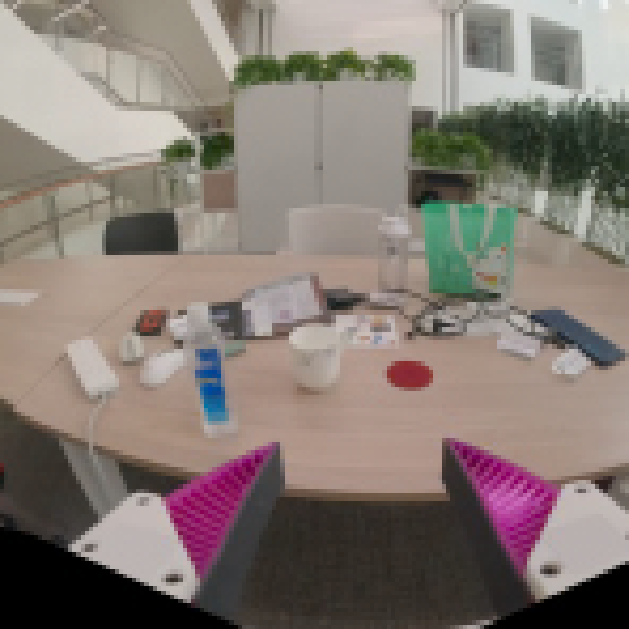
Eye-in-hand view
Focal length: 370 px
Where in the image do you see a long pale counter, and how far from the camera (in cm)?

column 142, row 427, 56.2 cm

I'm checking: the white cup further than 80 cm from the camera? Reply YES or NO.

NO.

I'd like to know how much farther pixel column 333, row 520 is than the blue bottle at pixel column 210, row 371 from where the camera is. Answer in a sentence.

The depth gap between the blue bottle at pixel column 210, row 371 and the farther pixel column 333, row 520 is 86.0 cm.

